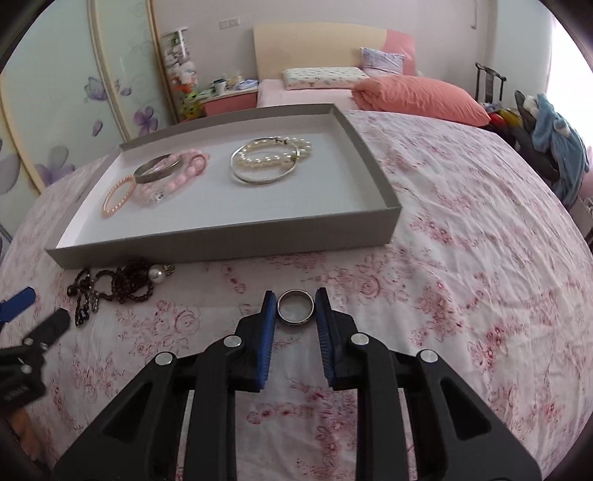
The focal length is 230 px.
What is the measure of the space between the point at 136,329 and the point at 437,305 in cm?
19.6

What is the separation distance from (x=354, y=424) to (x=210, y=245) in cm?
13.0

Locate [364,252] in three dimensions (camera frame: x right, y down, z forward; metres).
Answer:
(0.045, 0.008, 0.149)

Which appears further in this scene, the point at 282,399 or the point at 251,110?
the point at 251,110

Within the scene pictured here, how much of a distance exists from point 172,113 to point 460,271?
2428 mm

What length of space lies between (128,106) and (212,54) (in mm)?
918

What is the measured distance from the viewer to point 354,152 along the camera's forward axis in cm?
20.2

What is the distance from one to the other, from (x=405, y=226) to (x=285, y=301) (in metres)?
0.105

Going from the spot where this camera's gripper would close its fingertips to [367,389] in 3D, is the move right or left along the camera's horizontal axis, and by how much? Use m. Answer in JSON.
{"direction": "right", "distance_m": 0.019}

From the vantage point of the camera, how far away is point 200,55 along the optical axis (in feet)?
4.624

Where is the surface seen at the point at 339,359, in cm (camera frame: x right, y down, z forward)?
(1.5, 4.0, 6.9)

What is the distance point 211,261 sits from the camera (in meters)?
0.150

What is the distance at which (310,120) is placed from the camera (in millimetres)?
265

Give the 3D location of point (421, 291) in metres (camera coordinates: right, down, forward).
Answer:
(0.079, 0.032, 0.126)

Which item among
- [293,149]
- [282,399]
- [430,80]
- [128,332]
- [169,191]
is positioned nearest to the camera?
[282,399]

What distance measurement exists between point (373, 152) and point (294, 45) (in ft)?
6.458

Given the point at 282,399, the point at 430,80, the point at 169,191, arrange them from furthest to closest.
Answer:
the point at 430,80 → the point at 169,191 → the point at 282,399

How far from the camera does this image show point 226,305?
0.425 feet

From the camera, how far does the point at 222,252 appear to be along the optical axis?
0.140 m

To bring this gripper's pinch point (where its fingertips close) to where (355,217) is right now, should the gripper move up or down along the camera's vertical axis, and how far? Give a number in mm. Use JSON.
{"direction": "up", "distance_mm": 50}

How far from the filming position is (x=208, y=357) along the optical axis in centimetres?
6.5

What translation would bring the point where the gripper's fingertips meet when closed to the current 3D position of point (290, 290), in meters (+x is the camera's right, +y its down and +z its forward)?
(-0.005, -0.007, 0.001)

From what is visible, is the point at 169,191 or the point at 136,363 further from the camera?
the point at 169,191

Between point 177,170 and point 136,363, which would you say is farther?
point 177,170

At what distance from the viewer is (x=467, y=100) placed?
2.551ft

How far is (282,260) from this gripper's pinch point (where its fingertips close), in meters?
0.032

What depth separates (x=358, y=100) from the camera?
1.157m
